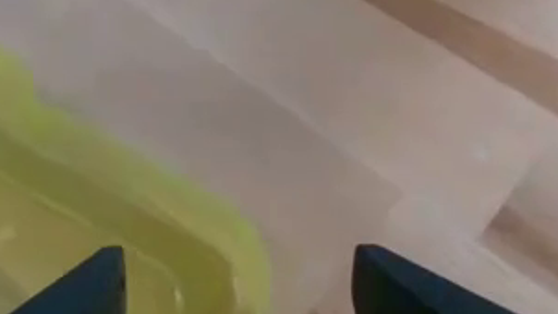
What's the distance to the spot at pixel (551, 261) from the camera position? Answer in centimetres. Leave out the unit. Answer: 16.9
Depth of the spot at pixel (350, 93) from the viewer? Answer in centimetres. Leave out the unit. Answer: 18.6
How far is the spot at pixel (124, 226) from me, looking through this camera? Answer in centimetres. Leave out the unit. Answer: 17.3
depth of the spot at pixel (47, 189)
Answer in centimetres. Leave out the unit. Answer: 17.7
Tell me the distance between the spot at pixel (124, 226) and the spot at pixel (47, 189). Answer in centimetres. Leave out the unit. Answer: 2.8
